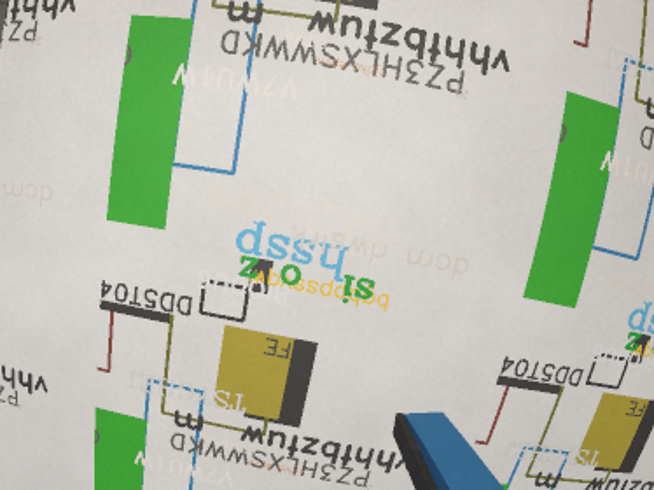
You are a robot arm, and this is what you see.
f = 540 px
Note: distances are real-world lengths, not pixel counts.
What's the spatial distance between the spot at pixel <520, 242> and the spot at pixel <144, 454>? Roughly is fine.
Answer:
10 centimetres.
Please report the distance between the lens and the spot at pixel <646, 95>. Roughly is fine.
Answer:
10 centimetres.
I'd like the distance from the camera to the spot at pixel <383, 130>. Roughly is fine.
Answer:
10 centimetres.
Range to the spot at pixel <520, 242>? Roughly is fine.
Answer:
11 centimetres.
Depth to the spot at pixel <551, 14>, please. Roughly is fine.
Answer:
10 centimetres.
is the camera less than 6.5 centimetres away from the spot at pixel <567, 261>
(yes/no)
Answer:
No.
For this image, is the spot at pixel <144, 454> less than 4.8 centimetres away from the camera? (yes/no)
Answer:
No.
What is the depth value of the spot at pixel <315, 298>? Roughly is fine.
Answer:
11 centimetres.
